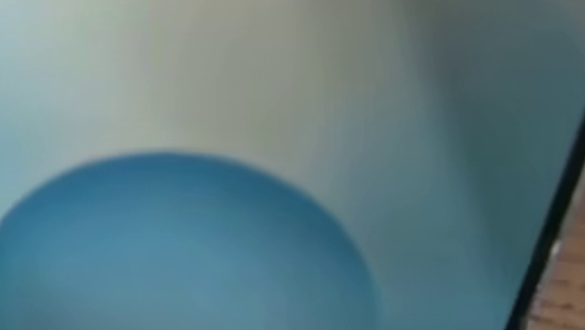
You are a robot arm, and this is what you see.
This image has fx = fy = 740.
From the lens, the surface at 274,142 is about 6 cm away.
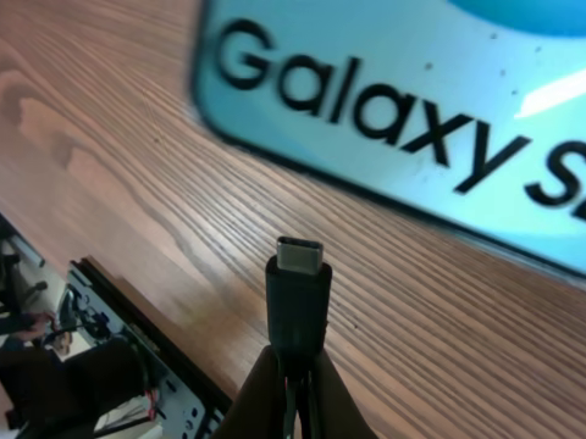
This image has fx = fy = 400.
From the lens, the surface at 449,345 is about 26 cm away.
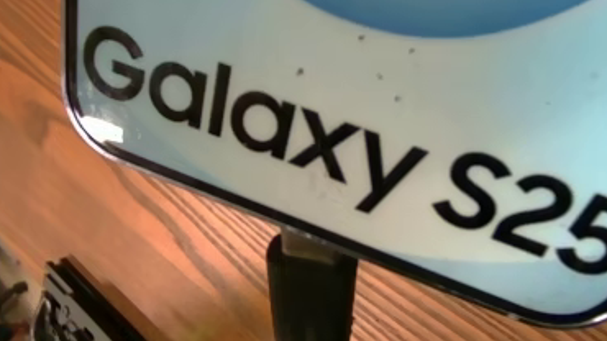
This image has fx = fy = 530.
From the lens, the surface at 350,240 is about 6 cm away.
